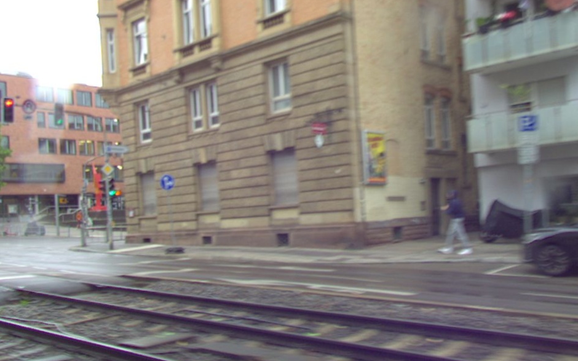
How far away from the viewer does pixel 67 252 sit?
101 ft

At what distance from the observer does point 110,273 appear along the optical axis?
1683 cm

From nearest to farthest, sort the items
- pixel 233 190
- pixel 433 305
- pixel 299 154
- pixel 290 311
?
pixel 433 305 → pixel 290 311 → pixel 299 154 → pixel 233 190

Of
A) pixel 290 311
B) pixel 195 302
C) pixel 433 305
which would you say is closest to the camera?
pixel 433 305

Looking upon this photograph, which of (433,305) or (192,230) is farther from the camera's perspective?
(192,230)

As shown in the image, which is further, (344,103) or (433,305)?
(344,103)

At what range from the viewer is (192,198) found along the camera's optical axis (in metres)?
26.7

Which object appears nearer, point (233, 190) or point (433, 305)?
point (433, 305)

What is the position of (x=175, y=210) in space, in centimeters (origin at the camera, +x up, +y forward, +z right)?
(-131, 2760, -511)

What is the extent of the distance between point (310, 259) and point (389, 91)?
7178 mm

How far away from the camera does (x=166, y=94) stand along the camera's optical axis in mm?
28003

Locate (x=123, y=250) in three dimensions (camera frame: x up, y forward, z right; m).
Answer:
(-3.15, 28.16, -7.62)

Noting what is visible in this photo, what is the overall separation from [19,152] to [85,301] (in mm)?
70000

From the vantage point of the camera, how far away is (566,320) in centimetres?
753

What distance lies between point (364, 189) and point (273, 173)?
4.05 m

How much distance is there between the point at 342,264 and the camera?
711 inches

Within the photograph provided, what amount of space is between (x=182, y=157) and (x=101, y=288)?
1456 cm

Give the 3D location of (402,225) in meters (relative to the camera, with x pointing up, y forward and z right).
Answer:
(-1.64, 22.82, 4.23)

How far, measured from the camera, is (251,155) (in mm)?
24189

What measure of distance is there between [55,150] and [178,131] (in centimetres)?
5836

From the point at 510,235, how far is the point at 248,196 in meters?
9.86

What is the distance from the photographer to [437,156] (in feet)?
82.4

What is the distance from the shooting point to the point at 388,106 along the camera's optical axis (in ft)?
75.1
